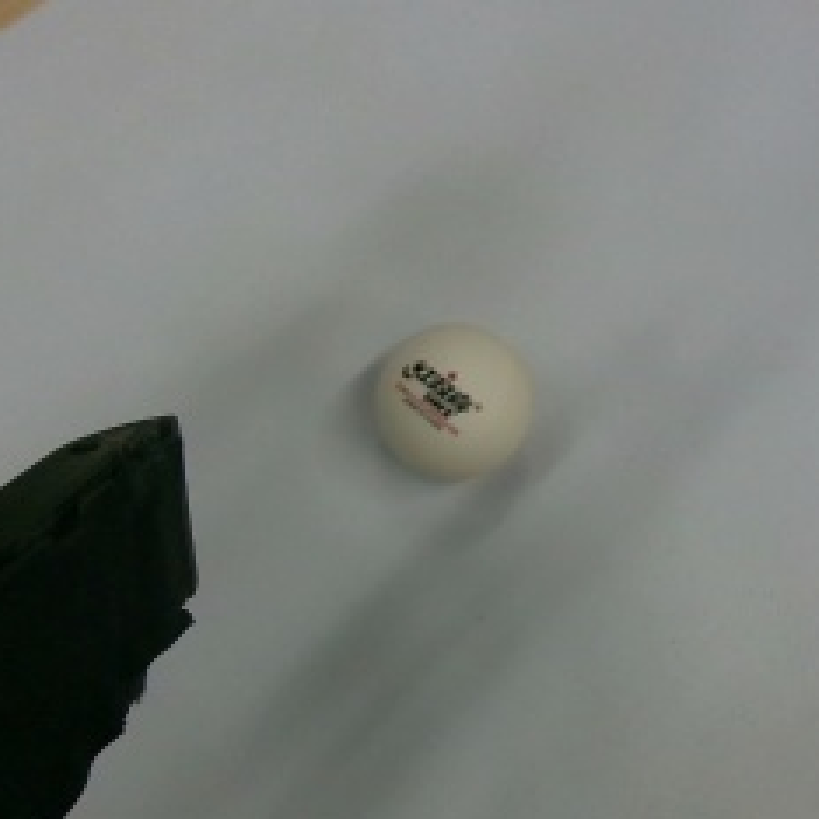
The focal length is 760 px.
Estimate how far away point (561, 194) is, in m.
0.23
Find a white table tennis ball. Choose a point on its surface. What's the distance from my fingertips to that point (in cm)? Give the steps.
Where the fingertips would meet: pixel (558, 471), depth ≈ 11.4 cm
White table tennis ball: pixel (453, 393), depth ≈ 17.6 cm
Ahead = object depth − fingertip depth = 17.6 − 11.4 = 6.2 cm
Right of the fingertips ≈ -1.9 cm
Down from the fingertips ≈ -1.4 cm
Straight-line distance = √(ahead² + right² + down²) = √(6.2² + (-1.9)² + (-1.4)²) = 6.6 cm
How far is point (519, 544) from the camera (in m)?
0.21
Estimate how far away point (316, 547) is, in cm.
20.4
